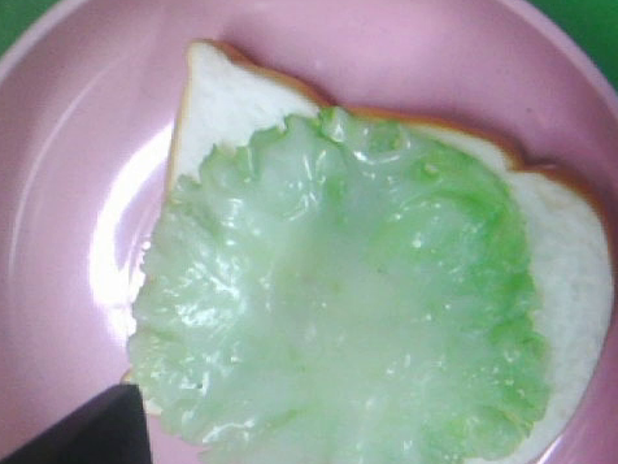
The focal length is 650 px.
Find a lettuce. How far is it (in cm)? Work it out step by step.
Pixel: (340, 325)
Edges: (130, 356), (530, 277)
Apparent size = √((530 - 130)² + (356 - 277)²) = 408 px
Physical size ≈ 11.2 cm
Depth = focal length × physical size / apparent size = 650 × 11.2 / 408 = 17.8 cm
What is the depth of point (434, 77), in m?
0.183
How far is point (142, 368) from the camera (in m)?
0.181
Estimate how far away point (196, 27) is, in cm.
18.0
